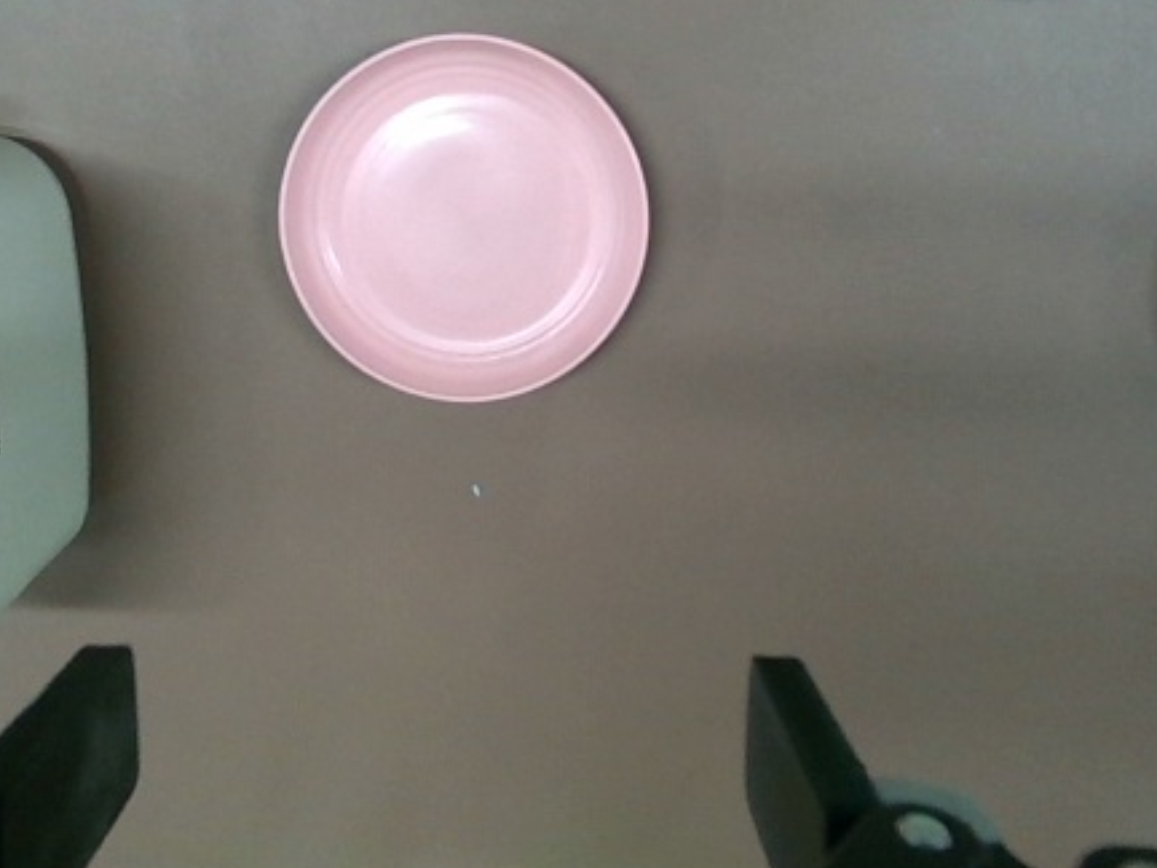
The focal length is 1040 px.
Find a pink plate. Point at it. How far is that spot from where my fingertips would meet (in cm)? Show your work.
Where the fingertips would meet: pixel (444, 712), depth ≈ 16.4 cm
Pink plate: pixel (461, 188), depth ≈ 57.0 cm
Forward = object depth − fingertip depth = 57.0 − 16.4 = 40.6 cm
Right of the fingertips ≈ -1.6 cm
Down from the fingertips ≈ -13.4 cm
Straight-line distance = √(forward² + right² + down²) = √(40.6² + (-1.6)² + (-13.4)²) = 42.8 cm
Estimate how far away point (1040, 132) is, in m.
0.556
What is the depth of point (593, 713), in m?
0.646
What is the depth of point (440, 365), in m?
0.586
